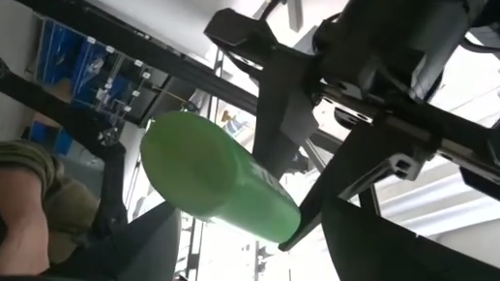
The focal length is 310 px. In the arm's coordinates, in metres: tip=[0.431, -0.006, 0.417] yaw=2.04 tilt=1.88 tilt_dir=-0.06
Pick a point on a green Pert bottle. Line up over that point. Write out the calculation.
Green Pert bottle: pixel (207, 176)
Where the gripper would land: (256, 206)
Offset right in the picture ≈ 0.014 m, after correcting for the viewing angle (in raw pixels, the point is left of the landing spot)
Offset up in the picture ≈ 0.004 m
Picture right, in the arm's axes = (cos(yaw), sin(yaw)) = (cos(2.04), sin(2.04)) = (-0.452, 0.892)
Picture up, in the arm's axes = (-sin(yaw), cos(yaw)) = (-0.892, -0.452)
Move = offset right * picture right + offset up * picture up = 0.014 * (-0.452, 0.892) + 0.004 * (-0.892, -0.452) = (-0.010, 0.011) m
New position = tip + move = (0.431, -0.006) + (-0.010, 0.011) = (0.421, 0.005) m
Length of the move = sqrt((-0.010)^2 + 0.011^2) = 0.015 m
Lined up already (within 0.02 m)? 0.015 < 0.02, so yes
